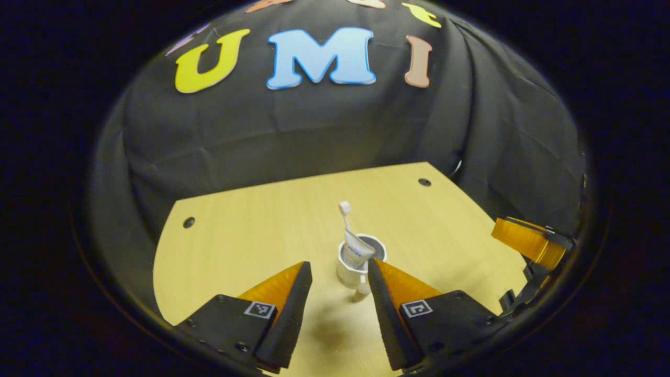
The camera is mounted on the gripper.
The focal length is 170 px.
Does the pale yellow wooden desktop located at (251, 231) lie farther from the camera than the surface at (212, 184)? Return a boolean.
False

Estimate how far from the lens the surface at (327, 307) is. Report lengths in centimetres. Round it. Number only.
30

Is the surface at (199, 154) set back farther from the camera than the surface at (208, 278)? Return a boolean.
True

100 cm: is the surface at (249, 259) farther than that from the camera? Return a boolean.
False

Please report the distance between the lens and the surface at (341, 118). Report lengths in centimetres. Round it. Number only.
52

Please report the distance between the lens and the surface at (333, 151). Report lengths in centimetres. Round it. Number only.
61

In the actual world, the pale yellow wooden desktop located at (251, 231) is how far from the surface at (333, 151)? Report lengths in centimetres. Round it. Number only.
43

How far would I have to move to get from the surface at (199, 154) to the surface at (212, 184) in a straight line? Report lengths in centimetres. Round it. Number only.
17

